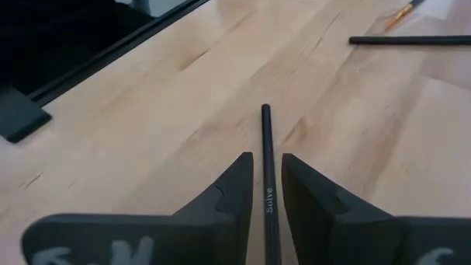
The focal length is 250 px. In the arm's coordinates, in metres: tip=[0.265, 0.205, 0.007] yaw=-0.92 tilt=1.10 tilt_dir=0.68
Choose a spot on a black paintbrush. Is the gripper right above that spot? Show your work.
Black paintbrush: at (266, 153)
Where the gripper would land: (270, 185)
Offset right in the image ≈ 0.000 m
Offset up in the image ≈ 0.018 m
Image right, in the arm's axes = (cos(yaw), sin(yaw)) = (cos(-0.92), sin(-0.92)) = (0.606, -0.796)
Image up, in the arm's axes = (-sin(yaw), cos(yaw)) = (0.796, 0.606)
Move = offset right × image right + offset up × image up = 0.000 × (0.606, -0.796) + 0.018 × (0.796, 0.606) = (0.014, 0.011) m
New position = tip + move = (0.265, 0.205) + (0.014, 0.011) = (0.279, 0.216) m
Distance to move = √(0.014² + 0.011²) = 0.018 m
Lined up (within 0.02 m)? 0.018 < 0.02, so yes
